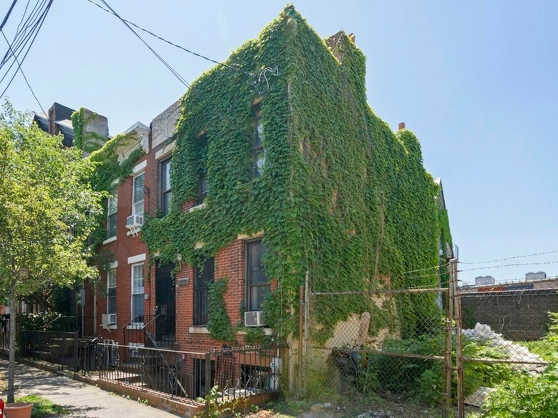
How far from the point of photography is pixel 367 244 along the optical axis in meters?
11.3

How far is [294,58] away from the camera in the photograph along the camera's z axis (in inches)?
392

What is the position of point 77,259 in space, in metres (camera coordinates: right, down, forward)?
(-4.44, 1.12, 10.27)

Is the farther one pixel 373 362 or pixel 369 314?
pixel 369 314

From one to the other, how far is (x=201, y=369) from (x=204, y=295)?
1756mm

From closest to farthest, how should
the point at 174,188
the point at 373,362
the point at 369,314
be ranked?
the point at 373,362 < the point at 369,314 < the point at 174,188

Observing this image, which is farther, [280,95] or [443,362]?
[280,95]

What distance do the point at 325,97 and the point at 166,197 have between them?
18.3 ft

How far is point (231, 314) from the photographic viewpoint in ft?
33.3

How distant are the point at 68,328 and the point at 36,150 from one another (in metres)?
6.90

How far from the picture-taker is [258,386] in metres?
8.44

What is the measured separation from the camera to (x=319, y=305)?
929cm

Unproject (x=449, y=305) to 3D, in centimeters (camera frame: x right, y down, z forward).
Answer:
(242, 137, 654)

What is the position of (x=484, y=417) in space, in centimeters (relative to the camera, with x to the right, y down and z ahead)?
(249, 253, 559)

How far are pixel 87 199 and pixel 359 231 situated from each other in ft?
27.7

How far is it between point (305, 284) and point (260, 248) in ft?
4.96

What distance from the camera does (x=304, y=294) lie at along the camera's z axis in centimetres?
903

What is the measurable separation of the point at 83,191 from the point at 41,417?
8009 millimetres

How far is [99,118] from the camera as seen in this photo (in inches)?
763

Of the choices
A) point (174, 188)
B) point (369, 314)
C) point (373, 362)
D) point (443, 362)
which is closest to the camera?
point (443, 362)

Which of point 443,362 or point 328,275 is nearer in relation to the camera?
point 443,362

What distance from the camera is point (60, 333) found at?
13418 mm

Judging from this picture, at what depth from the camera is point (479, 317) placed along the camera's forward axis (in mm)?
21045
